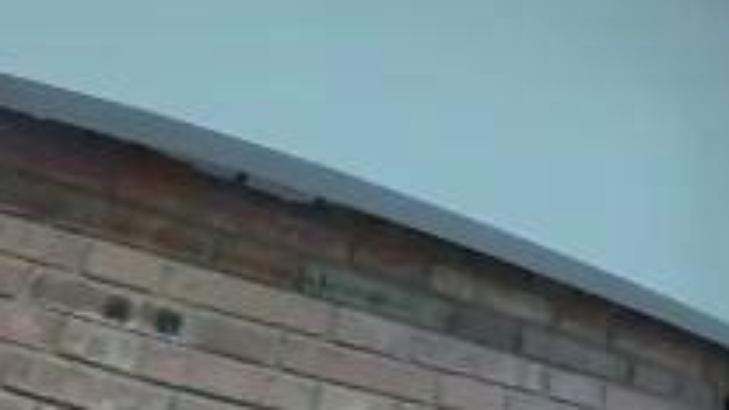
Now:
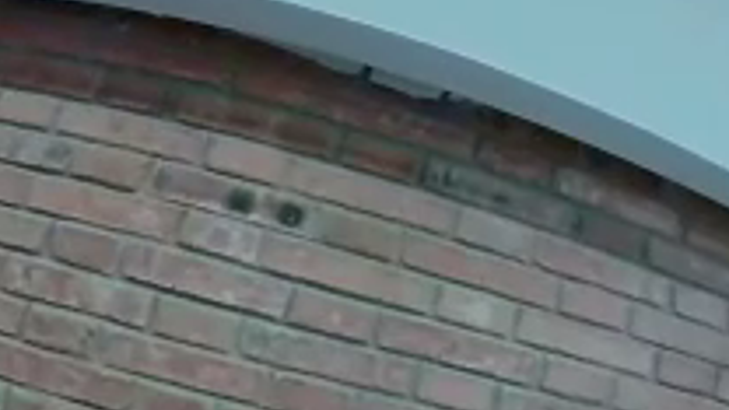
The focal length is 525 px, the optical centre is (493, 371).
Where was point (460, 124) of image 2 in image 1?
[335, 227]
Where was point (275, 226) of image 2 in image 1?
[152, 333]
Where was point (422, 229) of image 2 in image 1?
[299, 332]
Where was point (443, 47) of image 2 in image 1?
[313, 158]
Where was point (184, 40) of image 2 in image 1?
[63, 141]
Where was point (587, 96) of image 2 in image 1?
[453, 201]
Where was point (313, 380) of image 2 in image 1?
out of view
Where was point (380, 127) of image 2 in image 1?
[256, 232]
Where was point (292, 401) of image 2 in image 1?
out of view
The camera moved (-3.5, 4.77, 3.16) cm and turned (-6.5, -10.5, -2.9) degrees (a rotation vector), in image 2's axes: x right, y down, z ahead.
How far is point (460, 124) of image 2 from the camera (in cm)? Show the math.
In image 1: (335, 227)
Lens distortion: too large to triangulate
Depth ≈ 70.8 cm
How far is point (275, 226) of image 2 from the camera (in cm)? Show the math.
In image 1: (152, 333)
Lens distortion: too large to triangulate
Depth ≈ 64.6 cm
